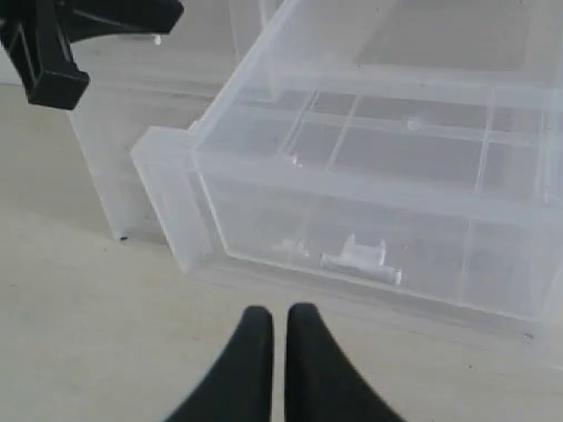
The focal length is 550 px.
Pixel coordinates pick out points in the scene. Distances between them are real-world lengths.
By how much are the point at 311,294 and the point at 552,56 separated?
0.750 ft

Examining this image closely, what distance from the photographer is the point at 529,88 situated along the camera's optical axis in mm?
288

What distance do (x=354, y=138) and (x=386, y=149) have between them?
2.1cm

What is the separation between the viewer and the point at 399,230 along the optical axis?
37.2cm

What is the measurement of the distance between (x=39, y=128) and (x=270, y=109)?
45.4 cm

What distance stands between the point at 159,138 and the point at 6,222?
232 mm

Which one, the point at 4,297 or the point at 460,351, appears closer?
the point at 460,351

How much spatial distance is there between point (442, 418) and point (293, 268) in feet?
0.51

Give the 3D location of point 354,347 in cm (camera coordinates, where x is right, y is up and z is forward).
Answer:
(5.0, -9.2, 37.5)

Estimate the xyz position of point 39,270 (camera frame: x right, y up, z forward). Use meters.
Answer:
(-0.208, -0.051, 0.475)

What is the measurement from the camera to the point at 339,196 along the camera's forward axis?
36.6 cm

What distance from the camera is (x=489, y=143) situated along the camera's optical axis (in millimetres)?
314

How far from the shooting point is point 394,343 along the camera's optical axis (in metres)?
0.37

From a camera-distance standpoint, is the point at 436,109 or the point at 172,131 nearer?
the point at 436,109

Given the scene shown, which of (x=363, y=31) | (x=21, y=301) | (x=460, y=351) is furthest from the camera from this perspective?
(x=21, y=301)

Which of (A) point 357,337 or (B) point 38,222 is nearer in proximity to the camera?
(A) point 357,337

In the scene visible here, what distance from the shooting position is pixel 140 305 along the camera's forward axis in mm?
429

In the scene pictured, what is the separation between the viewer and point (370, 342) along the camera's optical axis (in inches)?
14.81

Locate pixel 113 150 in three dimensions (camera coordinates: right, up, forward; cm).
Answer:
(-13.1, 4.7, 42.9)

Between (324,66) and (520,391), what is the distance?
8.99 inches

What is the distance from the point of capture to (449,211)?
347 millimetres

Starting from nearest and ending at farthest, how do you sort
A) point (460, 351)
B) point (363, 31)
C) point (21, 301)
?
1. point (363, 31)
2. point (460, 351)
3. point (21, 301)

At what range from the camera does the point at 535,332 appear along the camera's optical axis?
1.208ft
